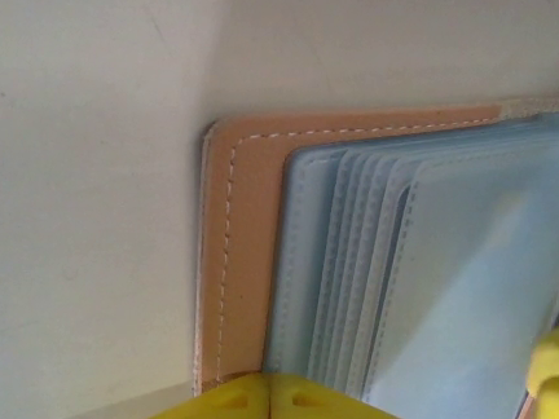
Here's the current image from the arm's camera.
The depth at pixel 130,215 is 70 millimeters.
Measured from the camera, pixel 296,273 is 80 millimeters away.
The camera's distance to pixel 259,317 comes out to 83 millimeters.
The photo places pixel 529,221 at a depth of 96 millimeters.
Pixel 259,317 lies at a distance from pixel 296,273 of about 10 millimeters.
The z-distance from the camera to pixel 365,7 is 77 millimeters.
